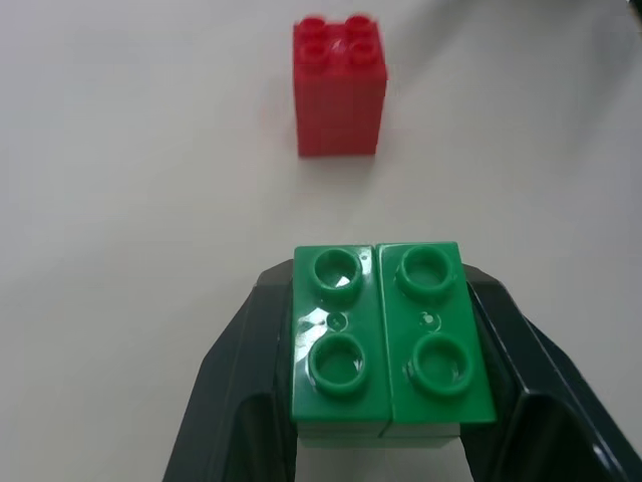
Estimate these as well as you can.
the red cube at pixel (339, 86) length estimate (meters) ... 0.048
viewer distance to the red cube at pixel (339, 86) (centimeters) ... 13.3
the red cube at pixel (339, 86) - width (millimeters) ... 31
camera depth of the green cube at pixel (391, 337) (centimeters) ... 6.8
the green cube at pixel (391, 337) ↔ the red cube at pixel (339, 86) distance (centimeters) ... 9.5
